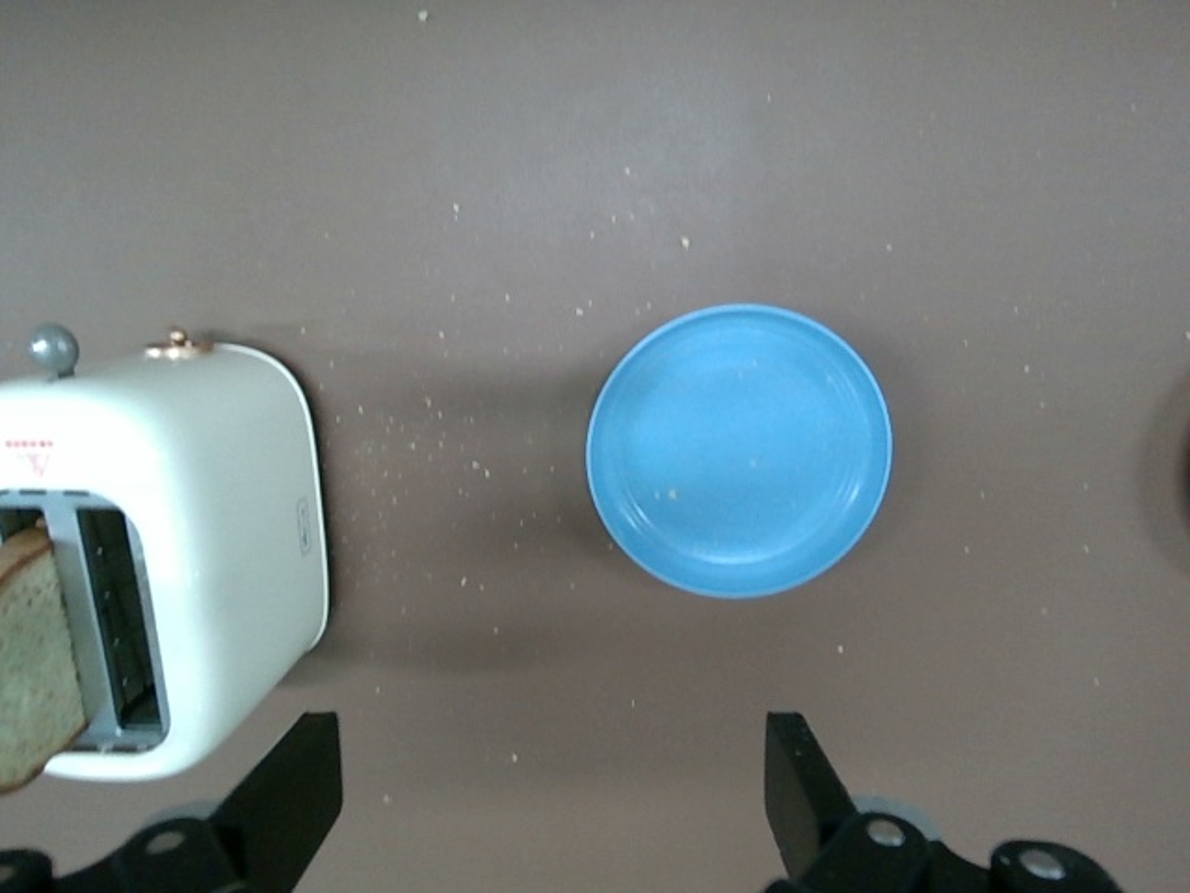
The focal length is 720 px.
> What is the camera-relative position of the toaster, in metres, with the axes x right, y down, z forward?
(-0.215, 0.005, 0.351)
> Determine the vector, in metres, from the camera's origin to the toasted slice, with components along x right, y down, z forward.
(-0.278, 0.131, 0.356)
